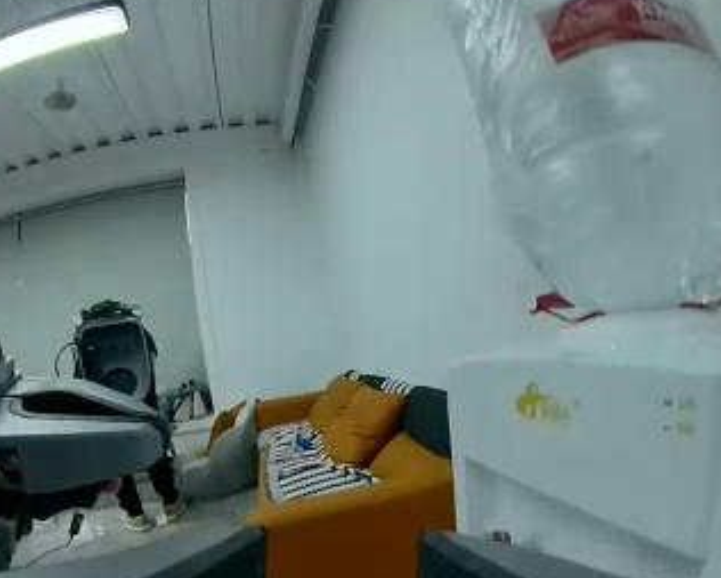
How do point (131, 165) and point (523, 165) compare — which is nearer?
point (523, 165)

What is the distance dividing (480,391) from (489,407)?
0.018 m

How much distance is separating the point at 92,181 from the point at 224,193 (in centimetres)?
120.4

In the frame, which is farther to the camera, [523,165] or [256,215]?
[256,215]

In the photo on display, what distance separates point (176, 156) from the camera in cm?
277.8

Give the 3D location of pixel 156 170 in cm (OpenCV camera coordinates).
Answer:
(-171.9, -107.9, 272.5)

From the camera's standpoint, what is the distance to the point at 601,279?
0.264 m

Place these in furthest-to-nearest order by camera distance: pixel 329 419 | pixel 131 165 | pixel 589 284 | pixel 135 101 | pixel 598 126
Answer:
pixel 131 165
pixel 135 101
pixel 329 419
pixel 589 284
pixel 598 126

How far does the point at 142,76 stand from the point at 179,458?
8.447 feet

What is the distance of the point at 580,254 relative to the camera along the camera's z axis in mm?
268

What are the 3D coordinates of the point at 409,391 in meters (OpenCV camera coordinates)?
(0.188, 0.382, 1.256)

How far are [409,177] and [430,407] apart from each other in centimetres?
80.6

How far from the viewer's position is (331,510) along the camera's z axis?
590mm

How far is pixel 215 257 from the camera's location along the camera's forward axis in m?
2.721

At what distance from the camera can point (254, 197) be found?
2.883 metres

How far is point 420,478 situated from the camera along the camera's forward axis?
680 millimetres

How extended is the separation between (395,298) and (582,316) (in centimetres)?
116.2

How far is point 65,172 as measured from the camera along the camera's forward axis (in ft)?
8.204

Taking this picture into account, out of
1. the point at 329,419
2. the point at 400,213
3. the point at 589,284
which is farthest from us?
the point at 329,419

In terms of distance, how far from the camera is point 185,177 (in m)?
2.777

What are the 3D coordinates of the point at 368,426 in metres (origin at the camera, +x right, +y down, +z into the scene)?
(0.032, 0.498, 1.197)

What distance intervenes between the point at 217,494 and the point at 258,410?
0.579m

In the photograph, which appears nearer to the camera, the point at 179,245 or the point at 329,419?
the point at 329,419
